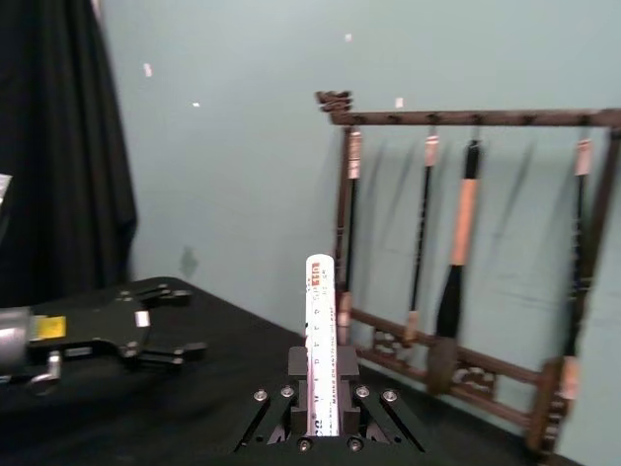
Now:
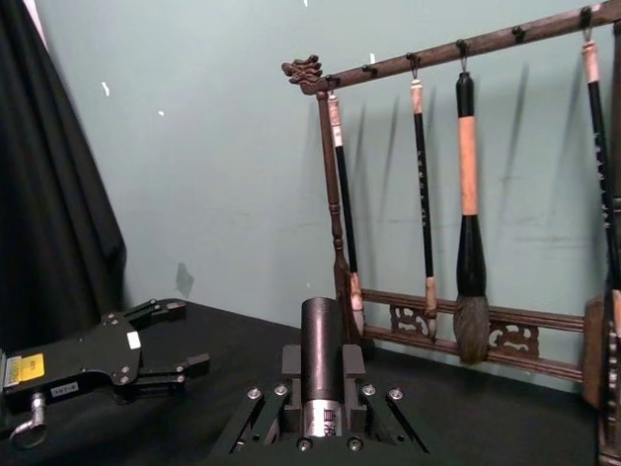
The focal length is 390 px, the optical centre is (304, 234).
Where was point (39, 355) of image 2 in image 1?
[61, 318]
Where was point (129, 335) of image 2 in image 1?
[139, 313]
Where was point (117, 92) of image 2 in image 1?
[157, 76]
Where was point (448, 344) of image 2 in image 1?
[419, 372]
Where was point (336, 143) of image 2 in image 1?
[352, 175]
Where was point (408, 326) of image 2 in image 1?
[386, 349]
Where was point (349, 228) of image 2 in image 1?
[349, 251]
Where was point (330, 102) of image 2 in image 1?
[353, 138]
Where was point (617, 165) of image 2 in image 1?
[592, 249]
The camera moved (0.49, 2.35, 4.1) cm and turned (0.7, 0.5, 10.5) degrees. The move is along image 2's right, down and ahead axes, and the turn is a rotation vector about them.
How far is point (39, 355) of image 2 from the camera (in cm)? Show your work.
In image 1: (61, 318)
Lens distortion: small
With the camera's turn undone = (61, 318) rotated by (-0.7, -0.5, -10.5) degrees = (75, 367)
Disparity in x = 75 - 39 = 36 px
Pixels from centre = 75 - 304 = -229 px
Depth = (focal length * move right - pixels from centre * move ahead) / disparity = (390 * 0.49 - (-229) * 4.1) / 36 = (191.1 - (-938.9)) / 36 = 1130 / 36 = 31.4 cm
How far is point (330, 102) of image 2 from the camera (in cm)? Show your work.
In image 1: (353, 138)
Lens distortion: small
With the camera's turn undone = (353, 138) rotated by (-0.7, -0.5, -10.5) degrees = (332, 136)
Disparity in y = 136 - 102 = 34 px
Pixels from centre = 136 - 234 = -98 px
Depth = (focal length * move down - pixels from centre * move ahead) / disparity = (390 * 2.35 - (-98) * 4.1) / 34 = (916.5 - (-401.8)) / 34 = 1318.3 / 34 = 38.8 cm
